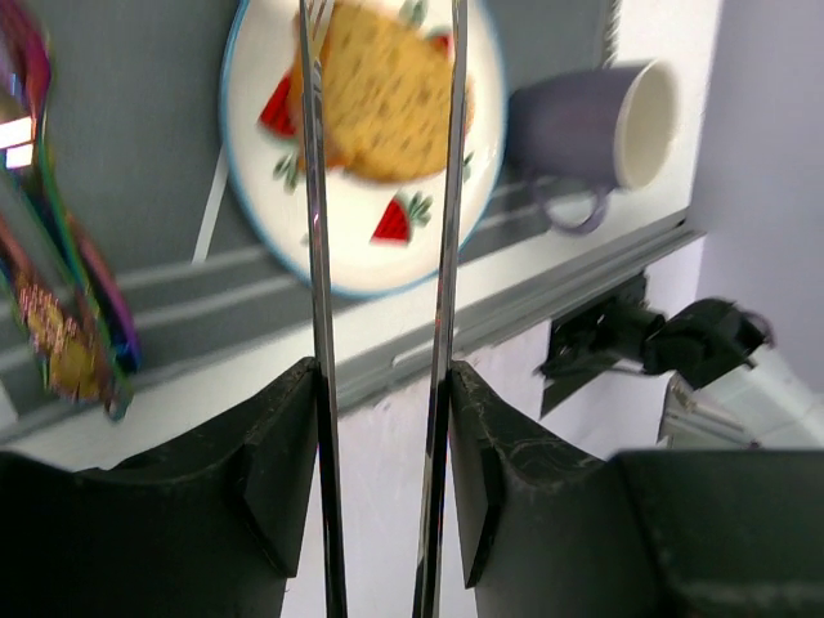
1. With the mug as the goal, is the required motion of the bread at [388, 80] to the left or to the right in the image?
right
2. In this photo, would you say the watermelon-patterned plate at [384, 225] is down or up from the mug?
down
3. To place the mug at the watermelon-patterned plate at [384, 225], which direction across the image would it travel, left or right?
left
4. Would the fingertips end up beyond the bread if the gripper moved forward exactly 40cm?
yes
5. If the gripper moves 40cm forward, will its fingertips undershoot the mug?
no
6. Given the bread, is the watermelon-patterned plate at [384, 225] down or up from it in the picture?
down
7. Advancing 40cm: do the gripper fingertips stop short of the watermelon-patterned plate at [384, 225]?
no
